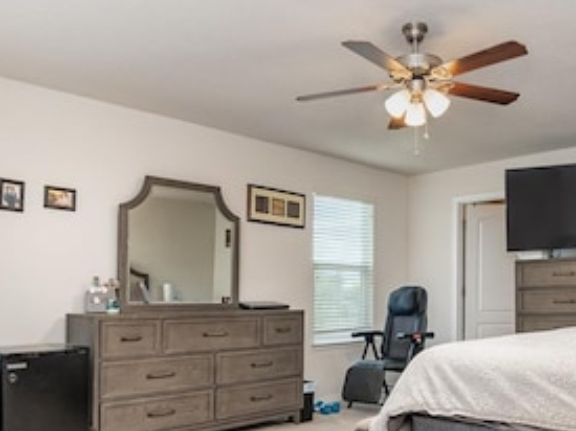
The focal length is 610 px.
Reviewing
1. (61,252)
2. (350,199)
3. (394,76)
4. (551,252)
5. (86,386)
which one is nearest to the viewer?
(394,76)

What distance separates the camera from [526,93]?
153 inches

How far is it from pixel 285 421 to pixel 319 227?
1.86 metres

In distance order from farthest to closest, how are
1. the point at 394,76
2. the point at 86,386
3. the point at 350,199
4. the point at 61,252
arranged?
the point at 350,199 > the point at 61,252 > the point at 86,386 > the point at 394,76

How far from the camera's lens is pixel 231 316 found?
4.55 metres

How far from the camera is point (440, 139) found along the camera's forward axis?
5106mm

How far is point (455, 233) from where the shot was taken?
6094 mm

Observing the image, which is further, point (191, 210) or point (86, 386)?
point (191, 210)

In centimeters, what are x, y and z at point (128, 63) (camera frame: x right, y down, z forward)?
(-87, -83, 381)

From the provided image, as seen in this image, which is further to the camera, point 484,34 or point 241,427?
point 241,427

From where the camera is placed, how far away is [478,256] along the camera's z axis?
19.8 feet

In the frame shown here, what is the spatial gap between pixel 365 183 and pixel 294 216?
1.02 m

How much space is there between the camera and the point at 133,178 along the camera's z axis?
4699 mm

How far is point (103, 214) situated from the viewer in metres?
4.55

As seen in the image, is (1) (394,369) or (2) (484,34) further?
(1) (394,369)

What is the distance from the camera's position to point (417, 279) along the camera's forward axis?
21.0 ft

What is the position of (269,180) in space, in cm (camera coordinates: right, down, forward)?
(-13, -27, 545)

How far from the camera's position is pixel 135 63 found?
3.80 metres

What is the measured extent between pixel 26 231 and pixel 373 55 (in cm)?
263

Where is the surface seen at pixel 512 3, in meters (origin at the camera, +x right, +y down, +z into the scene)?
(1.01, -0.94, 2.74)

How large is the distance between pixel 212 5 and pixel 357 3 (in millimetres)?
659

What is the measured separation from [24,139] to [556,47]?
327 centimetres

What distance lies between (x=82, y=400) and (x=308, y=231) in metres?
2.74
